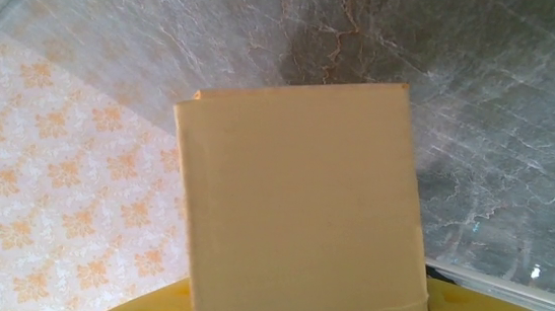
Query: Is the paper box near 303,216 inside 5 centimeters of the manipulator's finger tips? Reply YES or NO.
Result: YES.
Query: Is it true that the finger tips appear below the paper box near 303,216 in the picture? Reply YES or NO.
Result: YES.
